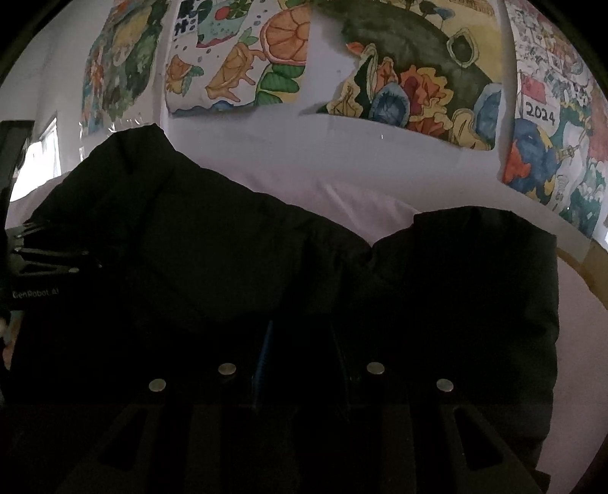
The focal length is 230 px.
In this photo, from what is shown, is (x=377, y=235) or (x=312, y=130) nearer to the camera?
(x=377, y=235)

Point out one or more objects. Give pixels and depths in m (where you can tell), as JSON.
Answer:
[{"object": "bright window", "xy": [38, 167]}, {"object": "white wall", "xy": [342, 152], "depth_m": 0.266}]

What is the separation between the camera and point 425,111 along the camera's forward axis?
8.08 inches

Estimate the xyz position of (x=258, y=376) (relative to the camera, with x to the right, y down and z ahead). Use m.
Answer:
(-0.015, 0.040, 0.076)

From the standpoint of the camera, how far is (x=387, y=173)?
0.854 feet

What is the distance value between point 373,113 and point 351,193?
11.5 cm

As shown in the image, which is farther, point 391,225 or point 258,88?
point 258,88

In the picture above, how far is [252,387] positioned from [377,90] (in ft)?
1.005

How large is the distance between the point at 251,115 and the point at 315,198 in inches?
6.70

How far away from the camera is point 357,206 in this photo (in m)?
0.213

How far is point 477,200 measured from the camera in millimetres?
229

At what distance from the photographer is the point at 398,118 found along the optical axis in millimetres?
223

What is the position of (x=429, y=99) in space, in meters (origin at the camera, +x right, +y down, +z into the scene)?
(0.152, -0.195, 0.195)

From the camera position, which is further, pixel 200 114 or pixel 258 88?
pixel 200 114

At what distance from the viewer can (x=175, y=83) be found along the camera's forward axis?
0.263m

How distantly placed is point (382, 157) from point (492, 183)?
0.152 metres

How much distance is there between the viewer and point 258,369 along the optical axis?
0.080 meters

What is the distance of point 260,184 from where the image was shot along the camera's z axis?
0.766ft
